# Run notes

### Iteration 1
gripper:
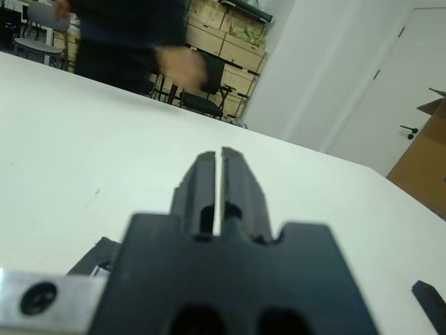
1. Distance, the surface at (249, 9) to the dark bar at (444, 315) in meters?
3.683m
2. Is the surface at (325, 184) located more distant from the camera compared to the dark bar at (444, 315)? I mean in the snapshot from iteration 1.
yes

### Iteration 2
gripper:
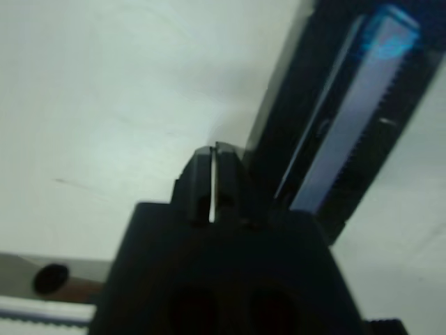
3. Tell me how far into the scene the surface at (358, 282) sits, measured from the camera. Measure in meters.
0.141m
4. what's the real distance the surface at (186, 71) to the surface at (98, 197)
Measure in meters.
0.097m
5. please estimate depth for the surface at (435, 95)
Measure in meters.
0.093m
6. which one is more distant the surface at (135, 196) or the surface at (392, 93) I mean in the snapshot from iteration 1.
the surface at (392, 93)

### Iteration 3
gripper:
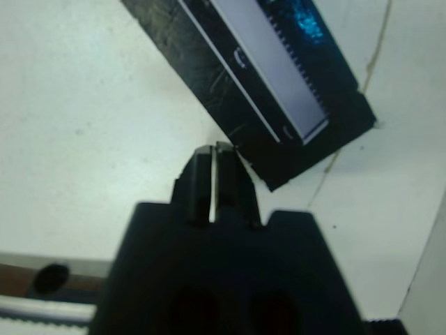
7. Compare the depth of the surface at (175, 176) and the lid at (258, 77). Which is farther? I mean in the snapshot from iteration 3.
the surface at (175, 176)

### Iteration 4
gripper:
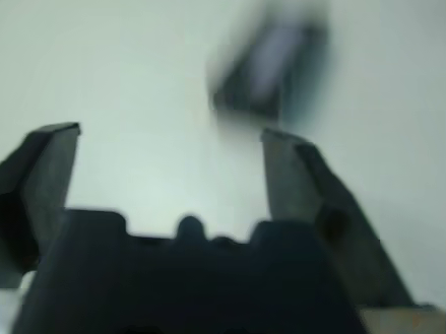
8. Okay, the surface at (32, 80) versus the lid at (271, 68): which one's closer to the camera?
the lid at (271, 68)
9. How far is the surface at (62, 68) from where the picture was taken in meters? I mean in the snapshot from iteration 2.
0.106m
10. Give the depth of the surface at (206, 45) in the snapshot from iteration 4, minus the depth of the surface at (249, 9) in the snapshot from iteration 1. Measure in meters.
-2.864m
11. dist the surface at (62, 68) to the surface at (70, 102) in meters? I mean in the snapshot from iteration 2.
0.017m
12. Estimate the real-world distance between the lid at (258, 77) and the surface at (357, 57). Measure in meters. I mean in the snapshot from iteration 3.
0.052m
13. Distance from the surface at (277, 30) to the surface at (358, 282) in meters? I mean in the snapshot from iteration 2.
0.166m
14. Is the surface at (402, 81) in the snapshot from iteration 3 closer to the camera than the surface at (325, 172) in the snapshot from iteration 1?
yes
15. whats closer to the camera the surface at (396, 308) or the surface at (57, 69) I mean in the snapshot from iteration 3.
the surface at (57, 69)
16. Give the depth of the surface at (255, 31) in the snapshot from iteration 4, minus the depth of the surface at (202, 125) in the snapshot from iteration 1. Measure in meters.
-0.367m
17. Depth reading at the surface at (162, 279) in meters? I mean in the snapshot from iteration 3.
0.041m
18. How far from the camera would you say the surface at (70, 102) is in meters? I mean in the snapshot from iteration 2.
0.112m
